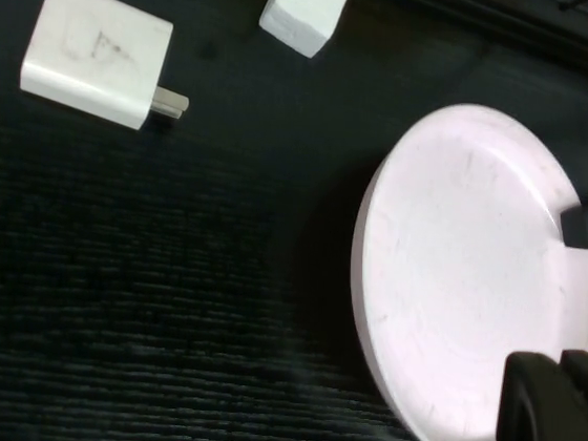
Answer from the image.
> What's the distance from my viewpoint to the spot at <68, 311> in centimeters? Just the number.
28.0
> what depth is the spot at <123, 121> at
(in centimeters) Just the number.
29.7
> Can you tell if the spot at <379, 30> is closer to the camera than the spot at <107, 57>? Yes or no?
No
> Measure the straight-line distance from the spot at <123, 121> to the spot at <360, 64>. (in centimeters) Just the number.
14.4
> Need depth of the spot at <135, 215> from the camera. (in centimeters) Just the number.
30.0
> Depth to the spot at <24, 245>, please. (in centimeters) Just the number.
27.9
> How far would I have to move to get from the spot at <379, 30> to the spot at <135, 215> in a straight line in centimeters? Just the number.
18.3
